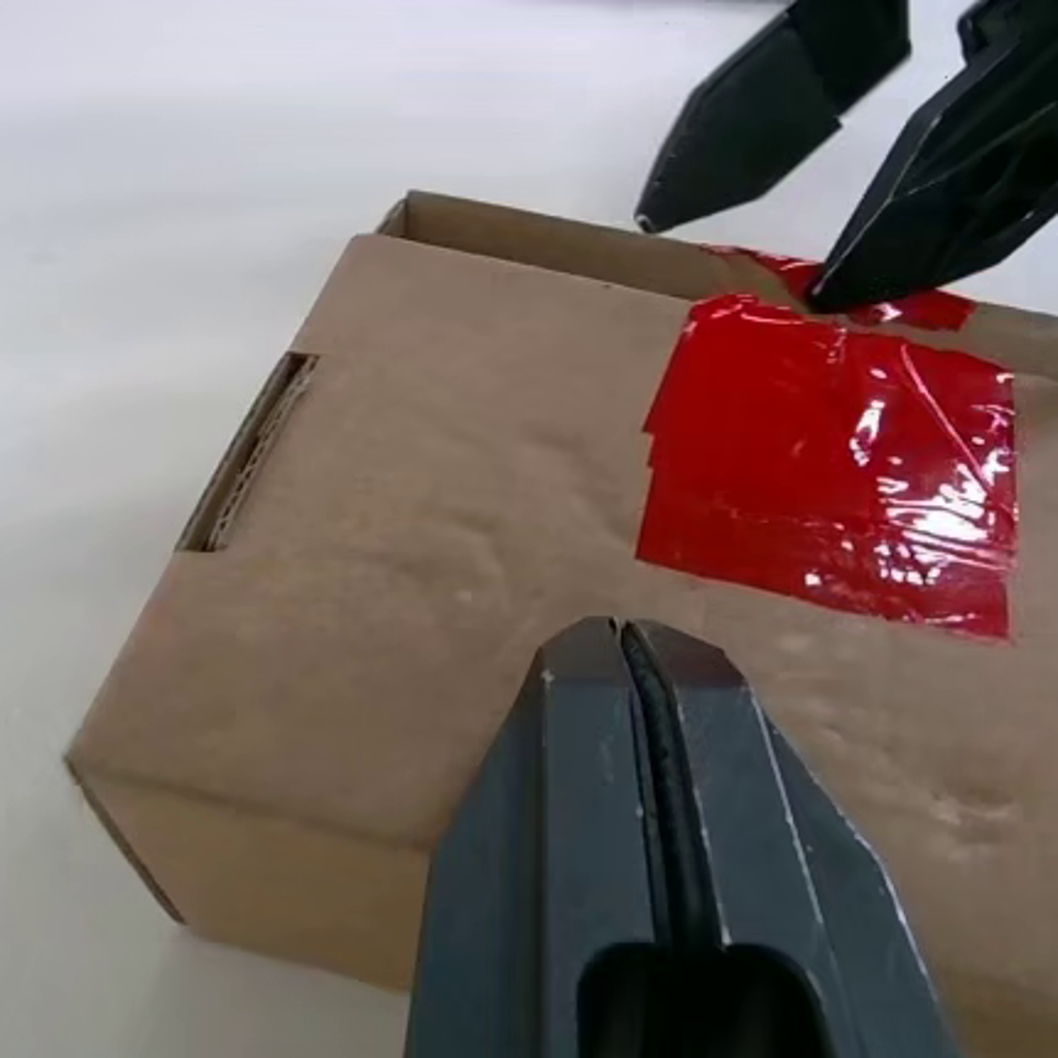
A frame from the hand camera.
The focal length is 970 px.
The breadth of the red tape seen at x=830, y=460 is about five centimetres.
